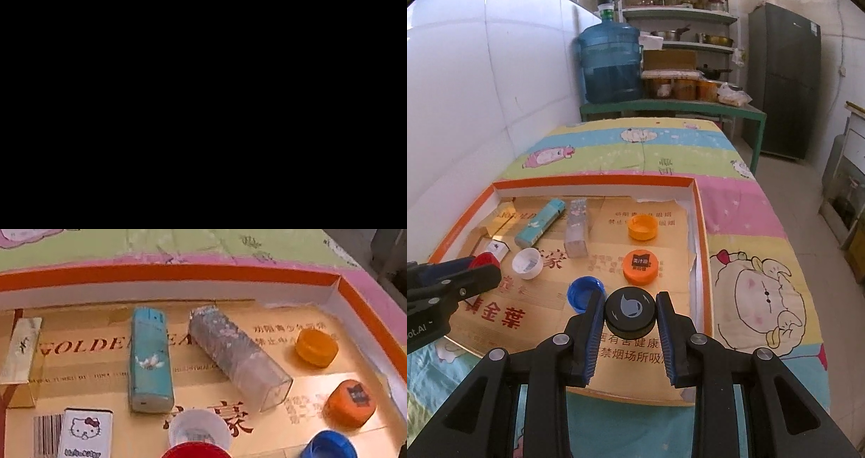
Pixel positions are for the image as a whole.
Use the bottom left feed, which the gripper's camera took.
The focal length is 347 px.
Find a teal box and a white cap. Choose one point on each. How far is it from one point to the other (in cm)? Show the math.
Teal box: pixel (150, 367), depth ≈ 18.6 cm
White cap: pixel (198, 430), depth ≈ 17.0 cm
Gap in the image plane ≈ 4.1 cm
Depth gap = 18.6 - 17.0 = 1.6 cm
Straight-line distance = sqrt(gap in the image plane^2 + depth gap^2) = sqrt(4.1^2 + 1.6^2) = 4.4 cm
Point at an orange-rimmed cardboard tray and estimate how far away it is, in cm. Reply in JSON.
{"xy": [147, 276], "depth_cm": 23.4}
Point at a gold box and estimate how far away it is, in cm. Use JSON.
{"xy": [23, 362], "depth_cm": 16.7}
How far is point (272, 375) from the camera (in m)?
0.187
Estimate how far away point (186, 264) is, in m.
0.237
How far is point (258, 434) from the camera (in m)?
0.186
